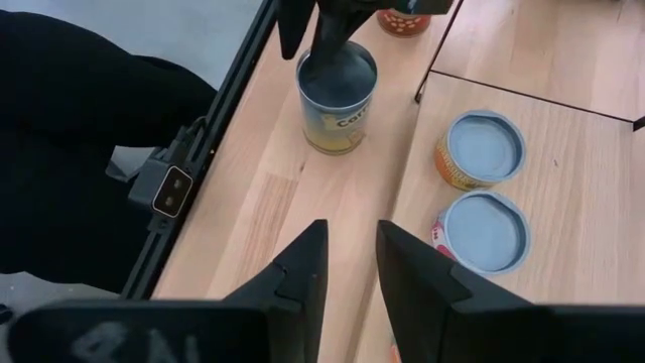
my fingertips and the blue-sided can at (337, 87): how far apart? Give it in centimetres. Round it. Tell me briefly.
Answer:
The straight-line distance between the gripper tips and the blue-sided can at (337, 87) is 18 cm.
